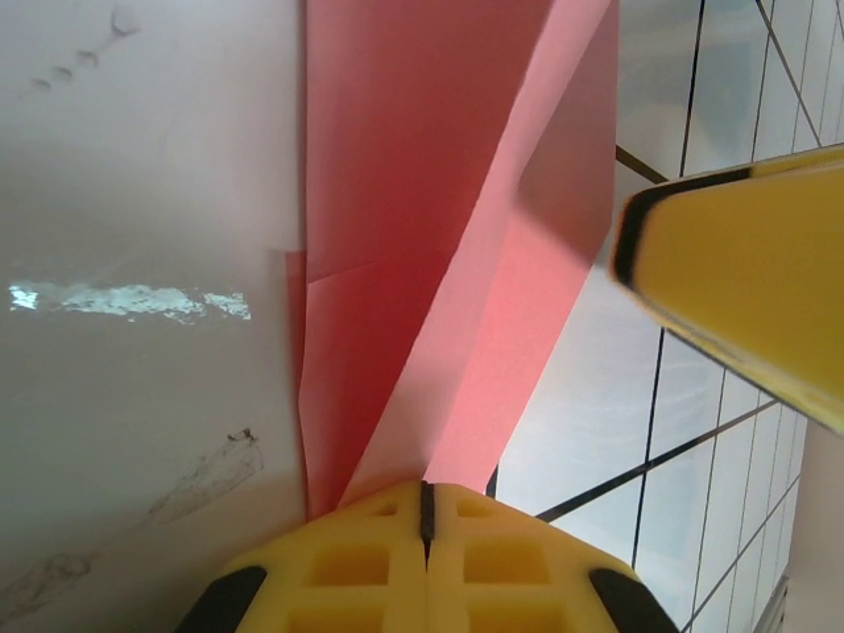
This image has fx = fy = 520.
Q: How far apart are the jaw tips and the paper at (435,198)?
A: I estimate 5.5 centimeters.
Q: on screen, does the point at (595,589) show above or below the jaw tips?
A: In the photo, the point at (595,589) is below the jaw tips.
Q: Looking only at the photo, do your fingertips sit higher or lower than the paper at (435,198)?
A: The fingertips are lower in the photo.
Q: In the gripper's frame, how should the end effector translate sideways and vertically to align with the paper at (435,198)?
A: Move the gripper 0.1 centimeters right and 5.3 centimeters up.
